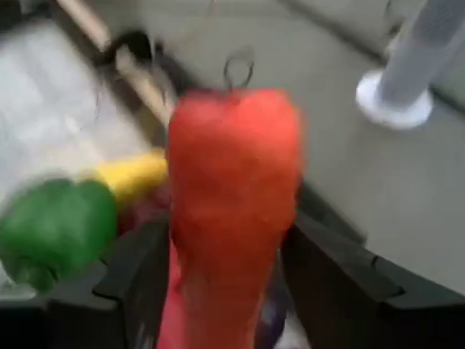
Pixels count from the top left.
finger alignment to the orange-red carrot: 0 millimeters right and 27 millimeters up.
